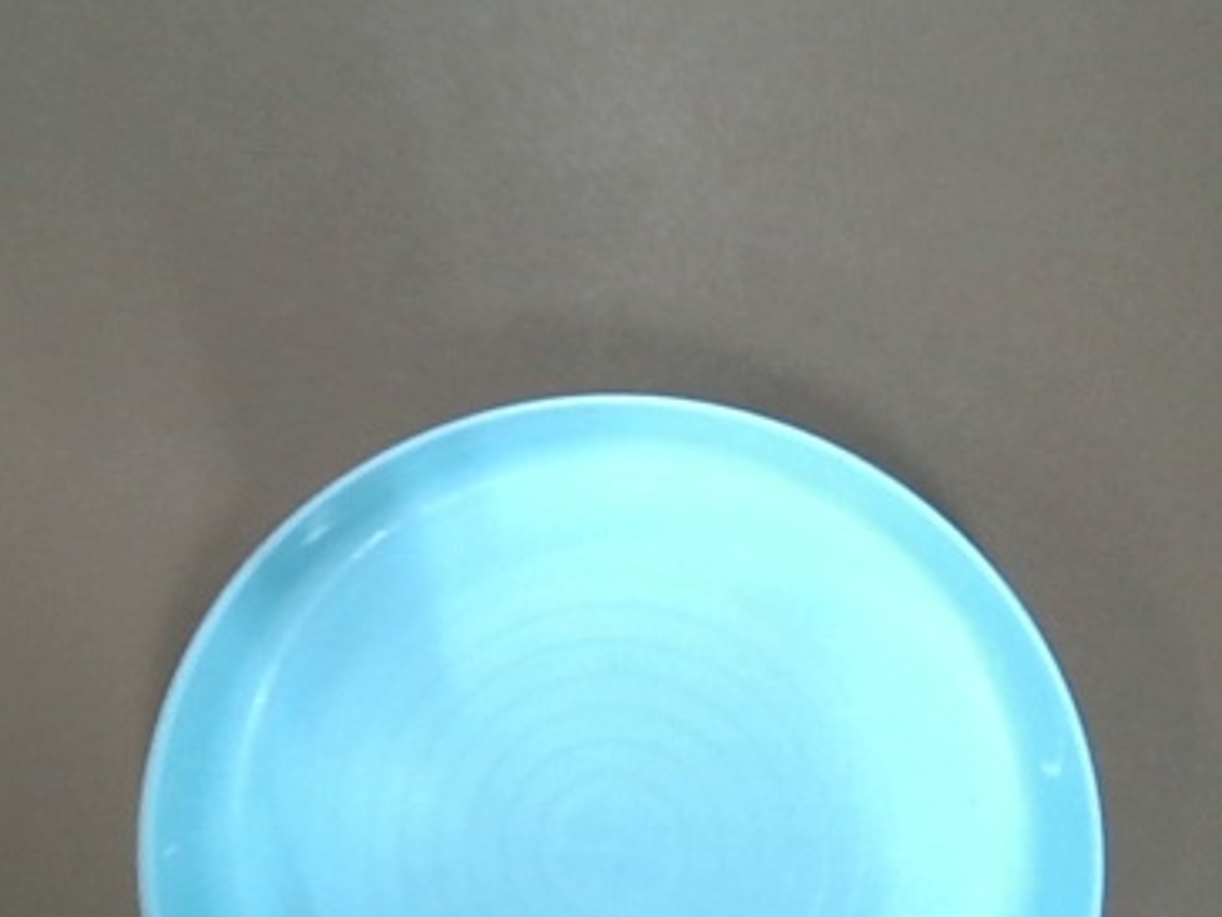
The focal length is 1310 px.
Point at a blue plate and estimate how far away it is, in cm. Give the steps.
Position in the image: (639, 673)
Edge pixels: (171, 685), (1098, 838)
Size in pixels = sqrt((1098 - 171)**2 + (838 - 685)**2) = 940 px
Physical size ~ 18.0 cm
Depth = focal length * physical size / size in pixels = 1310 * 18.0 / 940 = 25.1 cm
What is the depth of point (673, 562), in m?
0.26
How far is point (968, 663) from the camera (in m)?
0.25
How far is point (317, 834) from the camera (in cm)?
26.7
